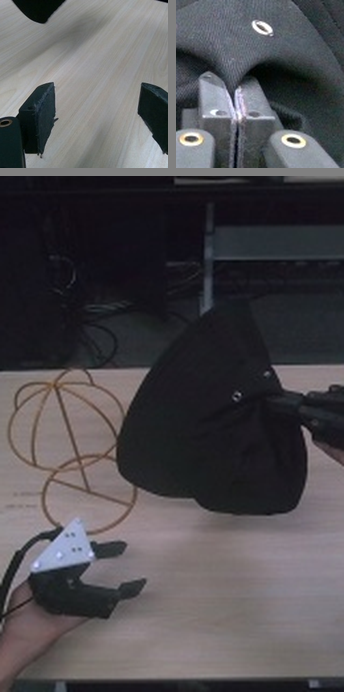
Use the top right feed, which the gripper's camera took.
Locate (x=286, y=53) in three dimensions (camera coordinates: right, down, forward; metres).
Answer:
(0.008, -0.010, 0.101)

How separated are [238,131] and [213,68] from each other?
27 millimetres

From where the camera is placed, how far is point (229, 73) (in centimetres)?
9.5

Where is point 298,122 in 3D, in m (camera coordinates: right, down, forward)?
(0.013, 0.014, 0.110)

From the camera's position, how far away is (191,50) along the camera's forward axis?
97 millimetres

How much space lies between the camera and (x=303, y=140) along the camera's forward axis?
7.5cm

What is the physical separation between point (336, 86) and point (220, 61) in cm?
4.7

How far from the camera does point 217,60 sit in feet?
0.314

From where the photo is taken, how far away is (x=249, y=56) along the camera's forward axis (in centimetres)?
9.6

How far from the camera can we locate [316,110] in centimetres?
11.9

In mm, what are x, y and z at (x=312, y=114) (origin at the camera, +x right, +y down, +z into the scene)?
(20, 12, 120)

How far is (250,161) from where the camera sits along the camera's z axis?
83 mm

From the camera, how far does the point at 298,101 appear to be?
0.116 meters

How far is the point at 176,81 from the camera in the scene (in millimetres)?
102
